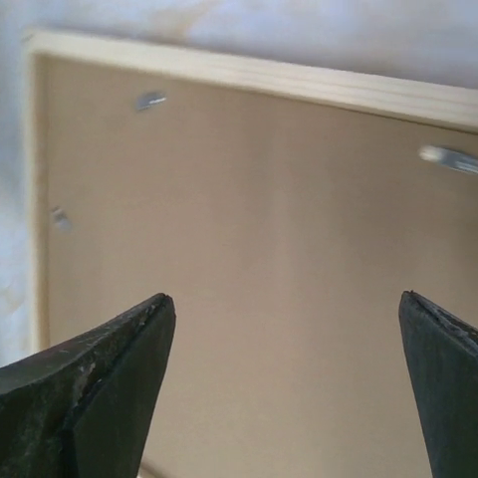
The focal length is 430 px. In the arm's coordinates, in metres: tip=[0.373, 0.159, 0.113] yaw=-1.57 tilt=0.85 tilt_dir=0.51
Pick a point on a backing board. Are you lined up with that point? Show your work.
Backing board: pixel (294, 219)
Spot straight below the gripper: (374, 256)
Error right in the image ≈ -0.049 m
Error up in the image ≈ 0.017 m
Image right, in the arm's axes = (cos(yaw), sin(yaw)) = (cos(-1.57), sin(-1.57)) = (0.001, -1.000)
Image up, in the arm's axes = (-sin(yaw), cos(yaw)) = (1.000, 0.001)
Move = error right * image right + error up * image up = -0.049 * (0.001, -1.000) + 0.017 * (1.000, 0.001) = (0.017, 0.049) m
New position = tip + move = (0.373, 0.159) + (0.017, 0.049) = (0.390, 0.208) m
Distance to move = sqrt(0.017^2 + 0.049^2) = 0.052 m
Lined up (within 0.02 m)? 0.052 >= 0.02, so no
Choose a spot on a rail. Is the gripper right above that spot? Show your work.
Rail: pixel (433, 101)
Spot straight below the gripper: (374, 256)
Error right in the image ≈ 0.028 m
Error up in the image ≈ 0.077 m
Image right, in the arm's axes = (cos(yaw), sin(yaw)) = (cos(-1.57), sin(-1.57)) = (0.001, -1.000)
Image up, in the arm's axes = (-sin(yaw), cos(yaw)) = (1.000, 0.001)
Move = error right * image right + error up * image up = 0.028 * (0.001, -1.000) + 0.077 * (1.000, 0.001) = (0.077, -0.028) m
New position = tip + move = (0.373, 0.159) + (0.077, -0.028) = (0.450, 0.131) m
Distance to move = sqrt(0.077^2 + (-0.028)^2) = 0.082 m
Lined up (within 0.02 m)? 0.082 >= 0.02, so no
